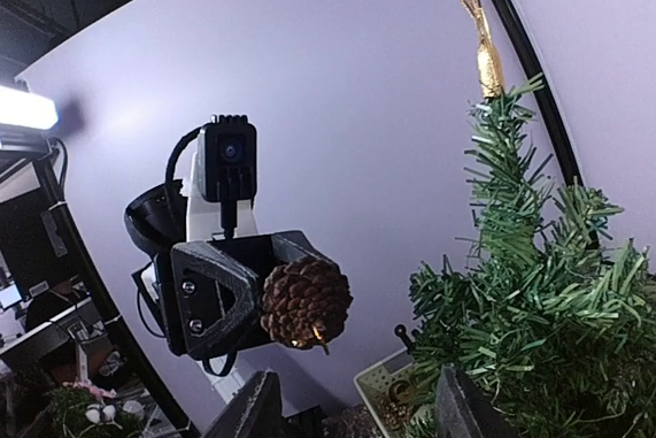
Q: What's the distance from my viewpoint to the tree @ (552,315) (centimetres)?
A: 15.9 centimetres.
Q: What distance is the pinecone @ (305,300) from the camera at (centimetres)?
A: 15.0 centimetres.
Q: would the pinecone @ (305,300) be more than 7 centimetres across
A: No.
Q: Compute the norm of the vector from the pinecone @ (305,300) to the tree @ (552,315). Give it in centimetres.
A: 11.1 centimetres.
